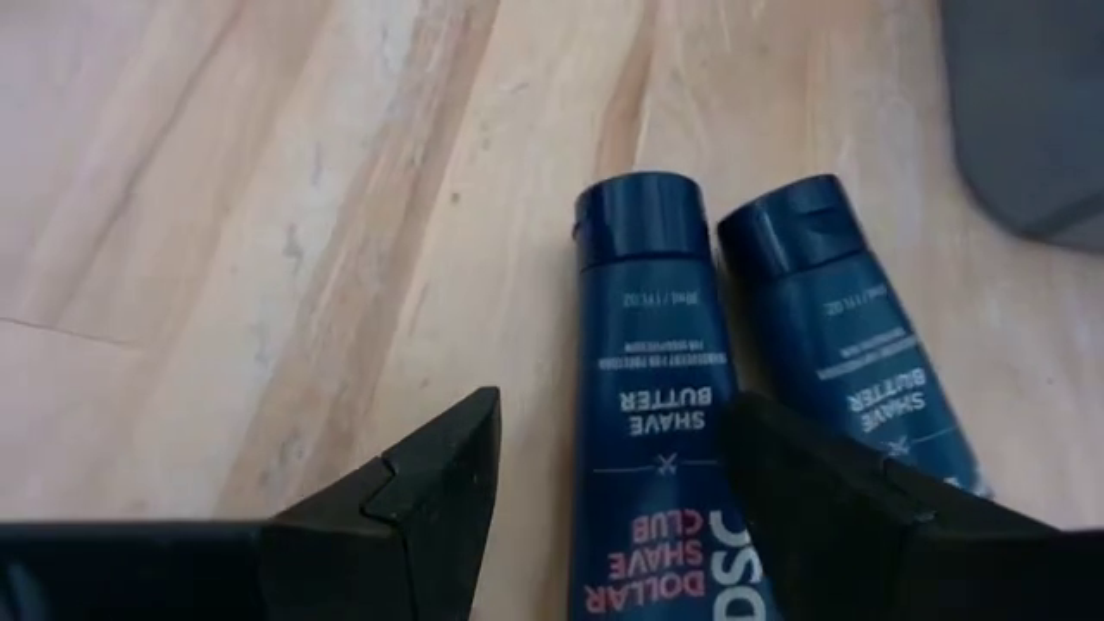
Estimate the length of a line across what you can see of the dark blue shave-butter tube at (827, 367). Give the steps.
Physical span ≈ 3.1 cm
Edge pixels: (777, 391), (911, 328)
Span in pixels = √((911 - 777)² + (391 - 328)²) = 148 px
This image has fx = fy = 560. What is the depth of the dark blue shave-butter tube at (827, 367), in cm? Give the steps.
Distance = focal length × physical span / span in pixels = 560 × 3.1 / 148 = 11.7 cm
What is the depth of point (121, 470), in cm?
11.3
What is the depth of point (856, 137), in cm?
15.9
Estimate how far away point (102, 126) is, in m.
0.140
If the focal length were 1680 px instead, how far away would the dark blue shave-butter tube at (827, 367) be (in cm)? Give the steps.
Distance = focal length × physical span / span in pixels = 1680 × 3.1 / 148 = 35.2 cm
